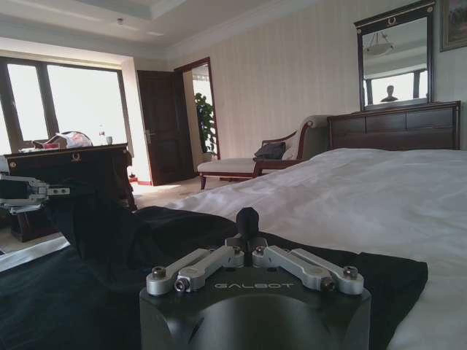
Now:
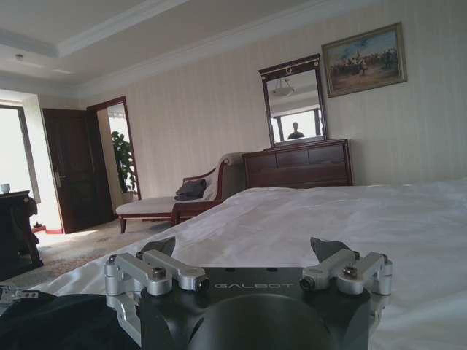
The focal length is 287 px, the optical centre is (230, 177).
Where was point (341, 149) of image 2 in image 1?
[450, 112]
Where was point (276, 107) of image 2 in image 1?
[368, 68]
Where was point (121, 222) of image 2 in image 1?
[201, 179]
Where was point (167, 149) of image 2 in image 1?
[248, 110]
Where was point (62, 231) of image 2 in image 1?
[151, 183]
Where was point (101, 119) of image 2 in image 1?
[186, 81]
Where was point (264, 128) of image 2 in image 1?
[354, 90]
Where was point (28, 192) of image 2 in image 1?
[126, 144]
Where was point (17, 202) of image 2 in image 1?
[117, 153]
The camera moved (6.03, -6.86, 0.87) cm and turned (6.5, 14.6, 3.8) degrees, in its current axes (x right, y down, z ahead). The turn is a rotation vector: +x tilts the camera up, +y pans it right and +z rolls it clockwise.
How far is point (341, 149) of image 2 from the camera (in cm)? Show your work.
In image 1: (450, 112)
Lens distortion: small
Without the rotation = (450, 112) rotated by (-6.5, -14.6, -3.8) degrees = (345, 142)
Shift in y = 142 - 149 = -7 px, too small to triangulate
Depth by eye ≈ 290.8 cm
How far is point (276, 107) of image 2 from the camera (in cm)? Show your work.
In image 1: (368, 68)
Lens distortion: small
Without the rotation = (368, 68) rotated by (-6.5, -14.6, -3.8) degrees = (278, 105)
Shift in x = 278 - 276 = 2 px, too small to triangulate
Depth by eye ≈ 358.8 cm
